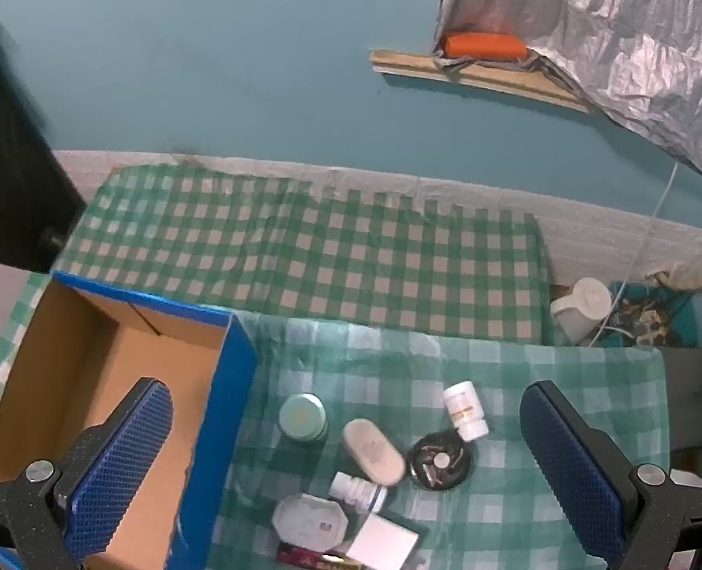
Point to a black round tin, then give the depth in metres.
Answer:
(441, 461), 0.359 metres

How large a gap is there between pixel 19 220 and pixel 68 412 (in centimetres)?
93.1

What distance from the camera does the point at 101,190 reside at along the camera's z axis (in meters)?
0.99

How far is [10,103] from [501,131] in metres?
1.28

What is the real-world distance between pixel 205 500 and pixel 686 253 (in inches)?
50.61

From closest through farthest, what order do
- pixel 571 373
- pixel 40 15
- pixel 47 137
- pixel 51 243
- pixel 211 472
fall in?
pixel 211 472 → pixel 571 373 → pixel 40 15 → pixel 47 137 → pixel 51 243

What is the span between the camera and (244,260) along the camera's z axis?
888 millimetres

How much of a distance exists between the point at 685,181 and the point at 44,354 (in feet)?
3.96

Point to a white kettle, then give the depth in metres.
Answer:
(584, 309), 0.944 metres

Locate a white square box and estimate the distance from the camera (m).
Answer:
(384, 544), 0.323 m

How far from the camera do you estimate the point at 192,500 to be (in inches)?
11.22

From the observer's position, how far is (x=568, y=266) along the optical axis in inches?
43.48

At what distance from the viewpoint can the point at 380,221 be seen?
92.9cm

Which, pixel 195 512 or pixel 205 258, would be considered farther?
pixel 205 258

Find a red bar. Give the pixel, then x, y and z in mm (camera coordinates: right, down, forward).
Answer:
(321,560), at (-26, 255, 326)

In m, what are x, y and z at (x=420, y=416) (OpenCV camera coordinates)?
(0.070, 0.134, 0.408)

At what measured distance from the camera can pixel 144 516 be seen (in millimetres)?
348

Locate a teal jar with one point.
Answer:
(302,417)

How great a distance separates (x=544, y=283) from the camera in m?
0.88

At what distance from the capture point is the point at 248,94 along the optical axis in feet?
2.59

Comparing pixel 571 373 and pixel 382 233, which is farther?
pixel 382 233

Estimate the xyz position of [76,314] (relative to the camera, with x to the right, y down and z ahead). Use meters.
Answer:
(-0.316, 0.037, 0.407)

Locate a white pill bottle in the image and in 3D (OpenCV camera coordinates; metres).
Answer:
[465, 409], at (0.110, 0.120, 0.380)
